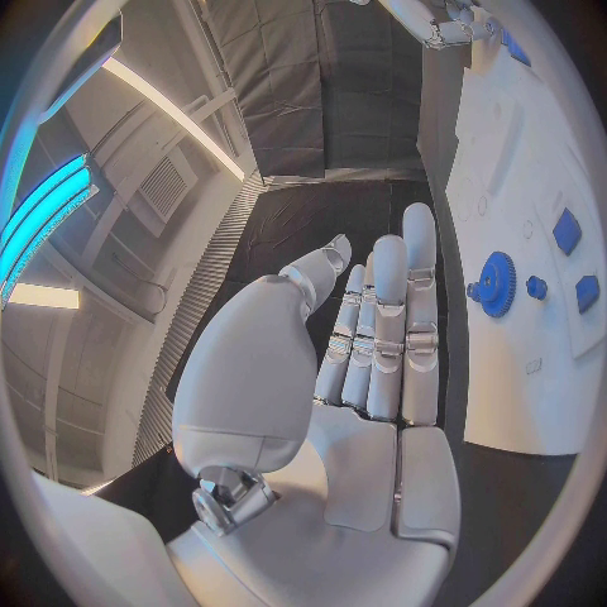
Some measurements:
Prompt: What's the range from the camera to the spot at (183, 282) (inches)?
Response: 46.6 in.

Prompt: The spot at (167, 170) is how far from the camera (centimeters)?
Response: 117.6 cm.

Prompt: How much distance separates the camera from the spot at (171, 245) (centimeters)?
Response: 137.1 cm.

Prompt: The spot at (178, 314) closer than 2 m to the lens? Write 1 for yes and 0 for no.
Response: 1

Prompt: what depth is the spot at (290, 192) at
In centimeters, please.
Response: 123.1 cm.

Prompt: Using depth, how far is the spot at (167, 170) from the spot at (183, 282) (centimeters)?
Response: 101.1 cm.

